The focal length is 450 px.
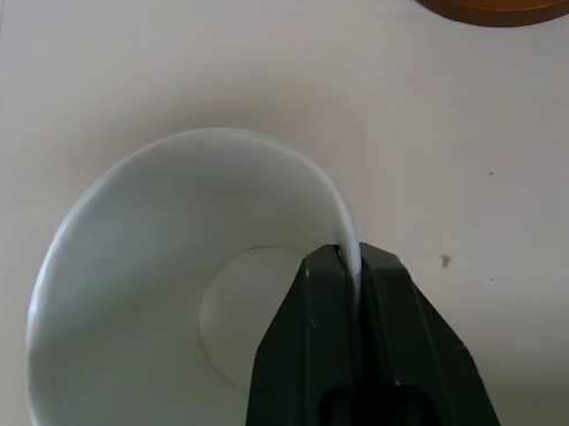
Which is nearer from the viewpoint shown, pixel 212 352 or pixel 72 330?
pixel 72 330

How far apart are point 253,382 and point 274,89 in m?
0.16

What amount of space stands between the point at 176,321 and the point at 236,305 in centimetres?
2.1

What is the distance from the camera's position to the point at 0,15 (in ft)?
0.81

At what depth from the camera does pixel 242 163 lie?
0.10 metres

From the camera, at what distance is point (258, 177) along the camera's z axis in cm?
10.0

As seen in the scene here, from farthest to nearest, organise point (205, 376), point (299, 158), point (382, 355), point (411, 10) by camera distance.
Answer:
point (411, 10) > point (205, 376) > point (299, 158) > point (382, 355)

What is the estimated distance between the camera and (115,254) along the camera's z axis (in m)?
0.10

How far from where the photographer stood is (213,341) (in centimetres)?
14.5

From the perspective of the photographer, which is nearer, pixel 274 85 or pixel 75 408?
pixel 75 408

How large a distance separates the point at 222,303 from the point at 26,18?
20.3 centimetres

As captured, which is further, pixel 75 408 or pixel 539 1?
pixel 539 1

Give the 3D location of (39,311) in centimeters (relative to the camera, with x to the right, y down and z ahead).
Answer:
(-5.1, 2.1, 9.4)

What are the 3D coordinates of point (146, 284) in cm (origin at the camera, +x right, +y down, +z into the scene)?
(-3.6, 1.9, 11.7)

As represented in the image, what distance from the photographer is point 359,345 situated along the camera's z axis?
0.223 ft

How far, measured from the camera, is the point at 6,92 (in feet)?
0.77

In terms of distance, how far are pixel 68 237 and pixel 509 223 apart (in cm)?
14.4

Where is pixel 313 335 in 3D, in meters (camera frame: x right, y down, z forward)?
(0.004, 0.017, 0.063)

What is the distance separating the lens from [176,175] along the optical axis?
10.0cm

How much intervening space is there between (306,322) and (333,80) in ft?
0.48

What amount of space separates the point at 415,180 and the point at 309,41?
0.257 feet

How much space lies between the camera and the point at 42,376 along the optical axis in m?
0.09

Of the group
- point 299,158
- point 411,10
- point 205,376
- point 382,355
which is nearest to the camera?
point 382,355
